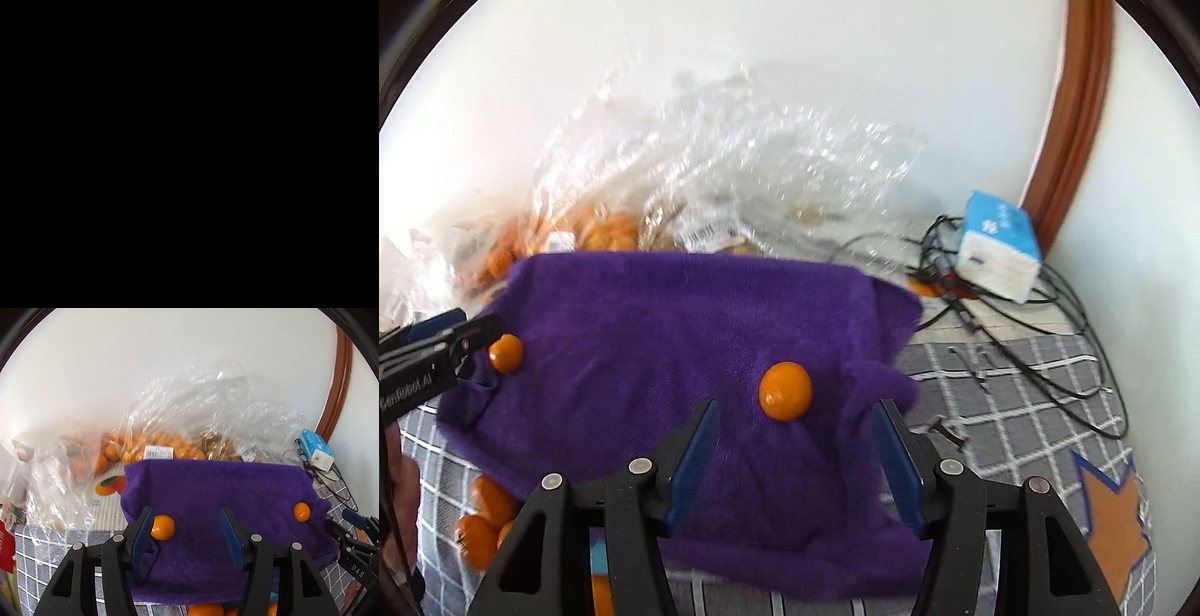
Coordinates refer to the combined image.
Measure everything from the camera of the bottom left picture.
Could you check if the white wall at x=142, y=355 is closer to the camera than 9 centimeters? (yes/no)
no
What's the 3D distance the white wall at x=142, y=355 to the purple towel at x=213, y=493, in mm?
298 millimeters
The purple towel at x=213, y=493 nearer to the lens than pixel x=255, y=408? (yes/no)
yes
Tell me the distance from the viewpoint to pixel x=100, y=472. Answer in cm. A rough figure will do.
26 centimeters
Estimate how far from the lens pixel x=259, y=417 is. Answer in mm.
277 millimeters
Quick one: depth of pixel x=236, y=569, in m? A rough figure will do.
0.15 meters
